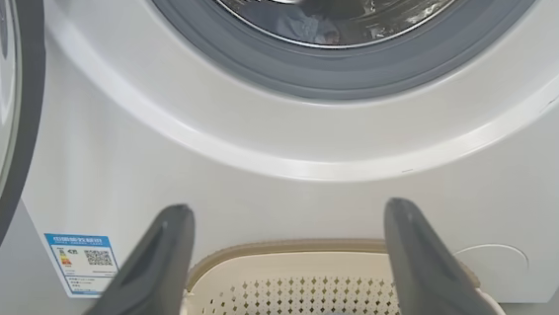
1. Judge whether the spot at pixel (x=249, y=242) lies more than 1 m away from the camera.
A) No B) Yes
A
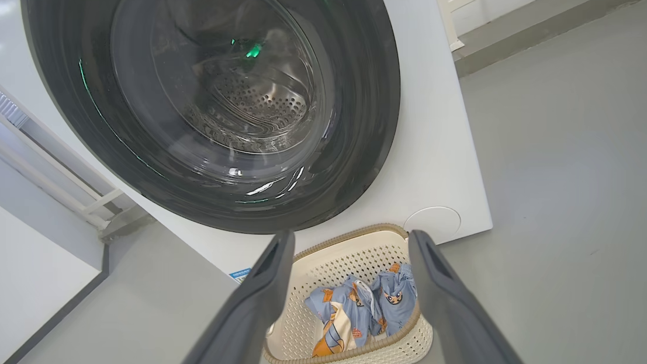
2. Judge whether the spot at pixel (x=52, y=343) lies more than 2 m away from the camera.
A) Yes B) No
B
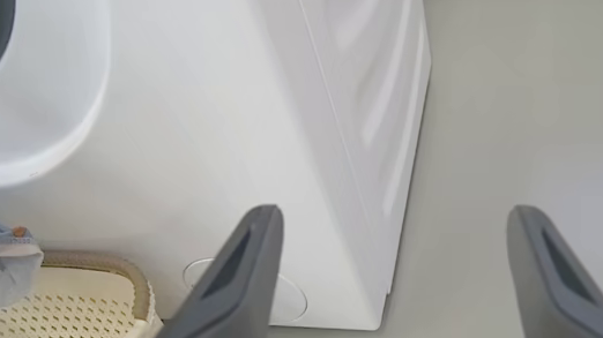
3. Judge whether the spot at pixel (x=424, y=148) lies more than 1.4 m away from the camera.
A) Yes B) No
B
